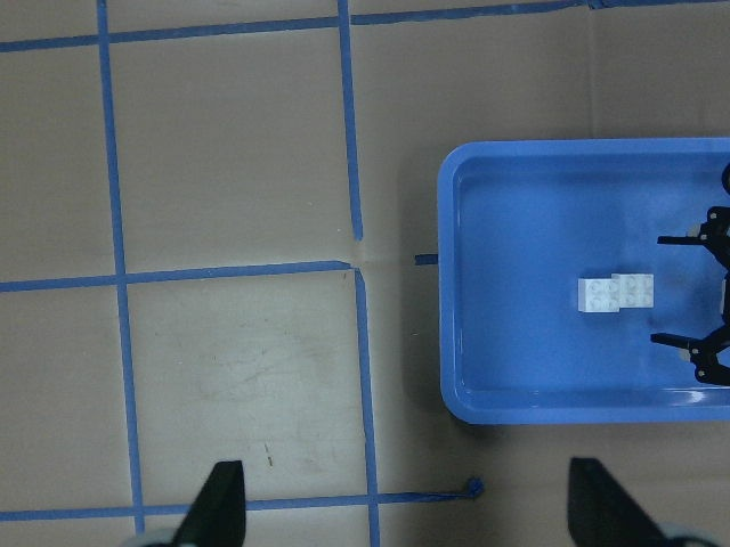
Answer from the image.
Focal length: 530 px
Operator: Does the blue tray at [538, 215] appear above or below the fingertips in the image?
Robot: Above
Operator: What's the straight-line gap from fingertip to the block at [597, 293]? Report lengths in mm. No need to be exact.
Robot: Approx. 404 mm
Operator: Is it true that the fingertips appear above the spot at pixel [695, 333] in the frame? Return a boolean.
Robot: False
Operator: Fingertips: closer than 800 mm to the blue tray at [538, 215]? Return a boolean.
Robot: True
